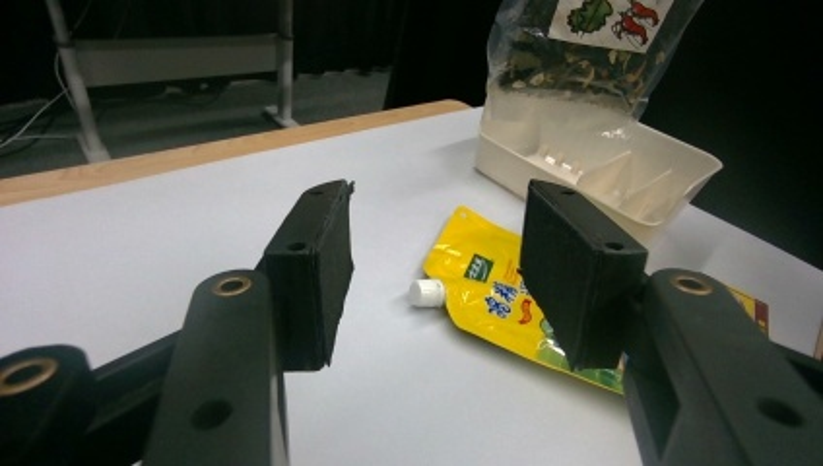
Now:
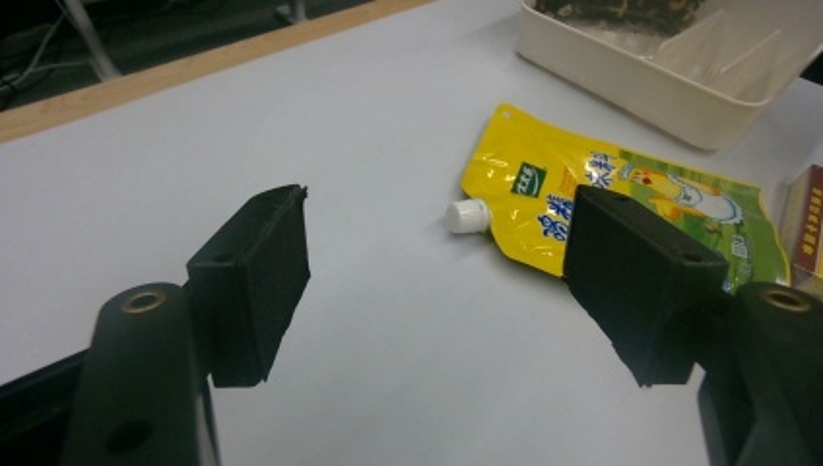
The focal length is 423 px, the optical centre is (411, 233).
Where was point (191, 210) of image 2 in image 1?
[189, 271]
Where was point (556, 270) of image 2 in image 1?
[498, 340]
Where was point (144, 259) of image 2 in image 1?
[144, 308]
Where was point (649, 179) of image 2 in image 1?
hidden
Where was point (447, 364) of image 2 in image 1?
[403, 413]
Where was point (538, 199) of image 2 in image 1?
[486, 283]
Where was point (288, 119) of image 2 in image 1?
[280, 203]
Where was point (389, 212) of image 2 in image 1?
[361, 286]
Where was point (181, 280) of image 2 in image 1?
[176, 328]
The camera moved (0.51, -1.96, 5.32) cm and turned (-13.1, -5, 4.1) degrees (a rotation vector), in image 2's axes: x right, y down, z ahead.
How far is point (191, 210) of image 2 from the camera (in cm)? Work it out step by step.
In image 1: (189, 271)
Lens distortion: small
Without the rotation = (189, 271) rotated by (13.1, 5, -4.1) degrees = (234, 188)
Disparity in x = 234 - 191 = 43 px
Pixels from centre = 234 - 411 = -177 px
Depth = (focal length * move right - pixels from centre * move ahead) / disparity = (423 * 0.51 - (-177) * 5.32) / 43 = (215.73 - (-941.64)) / 43 = 1157.37 / 43 = 26.9 cm
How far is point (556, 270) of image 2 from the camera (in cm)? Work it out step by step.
In image 1: (498, 340)
Lens distortion: small
Without the rotation = (498, 340) rotated by (13.1, 5, -4.1) degrees = (538, 235)
Disparity in y = 235 - 270 = -35 px
Pixels from centre = 235 - 233 = 2 px
Depth = (focal length * move down - pixels from centre * move ahead) / disparity = (423 * (-1.96) - 2 * 5.32) / (-35) = (-829.08 - 10.64) / (-35) = -839.72 / (-35) = 24.0 cm
